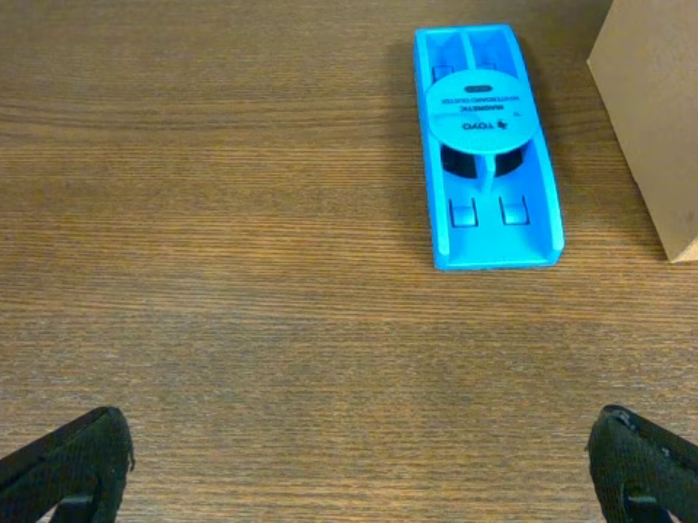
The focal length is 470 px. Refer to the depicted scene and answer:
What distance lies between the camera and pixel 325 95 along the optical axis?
26.2 centimetres

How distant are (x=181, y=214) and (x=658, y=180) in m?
0.22

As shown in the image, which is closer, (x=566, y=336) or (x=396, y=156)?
(x=566, y=336)

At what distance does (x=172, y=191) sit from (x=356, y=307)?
112 mm

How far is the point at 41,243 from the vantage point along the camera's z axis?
0.745 feet

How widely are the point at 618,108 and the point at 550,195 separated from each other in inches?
3.15

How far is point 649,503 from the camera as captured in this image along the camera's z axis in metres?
0.08

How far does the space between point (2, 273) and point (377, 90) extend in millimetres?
206

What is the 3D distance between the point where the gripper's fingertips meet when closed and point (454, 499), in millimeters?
90

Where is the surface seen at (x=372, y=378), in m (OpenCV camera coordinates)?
(0.010, 0.046, 0.185)

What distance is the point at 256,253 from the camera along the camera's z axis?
0.22 m

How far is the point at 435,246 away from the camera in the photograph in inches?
7.58

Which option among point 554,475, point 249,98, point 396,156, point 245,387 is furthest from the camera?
point 249,98

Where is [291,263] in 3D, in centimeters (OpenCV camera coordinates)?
(-2.5, 0.1, 21.2)

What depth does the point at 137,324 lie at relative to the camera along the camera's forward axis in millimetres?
203

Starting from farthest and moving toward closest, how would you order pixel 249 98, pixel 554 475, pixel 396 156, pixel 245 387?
1. pixel 249 98
2. pixel 396 156
3. pixel 245 387
4. pixel 554 475

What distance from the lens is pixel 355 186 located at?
23.0 centimetres

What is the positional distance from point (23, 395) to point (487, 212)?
0.21 meters

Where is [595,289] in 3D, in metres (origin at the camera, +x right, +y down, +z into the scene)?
(0.104, 0.012, 0.195)

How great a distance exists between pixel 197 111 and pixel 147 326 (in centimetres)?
12.5

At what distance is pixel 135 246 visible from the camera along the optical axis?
0.729 ft

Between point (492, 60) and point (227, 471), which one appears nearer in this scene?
point (227, 471)

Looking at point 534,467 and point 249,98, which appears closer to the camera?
point 534,467

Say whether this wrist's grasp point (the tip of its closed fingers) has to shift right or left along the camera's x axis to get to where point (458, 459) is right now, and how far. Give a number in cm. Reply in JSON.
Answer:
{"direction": "right", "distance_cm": 3.7}

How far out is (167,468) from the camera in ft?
0.57

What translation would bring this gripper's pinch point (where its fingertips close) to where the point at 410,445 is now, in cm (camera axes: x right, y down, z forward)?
(2.0, 3.4, 7.7)

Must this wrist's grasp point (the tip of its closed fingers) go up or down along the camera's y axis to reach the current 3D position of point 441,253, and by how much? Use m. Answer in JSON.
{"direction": "up", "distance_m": 0.037}
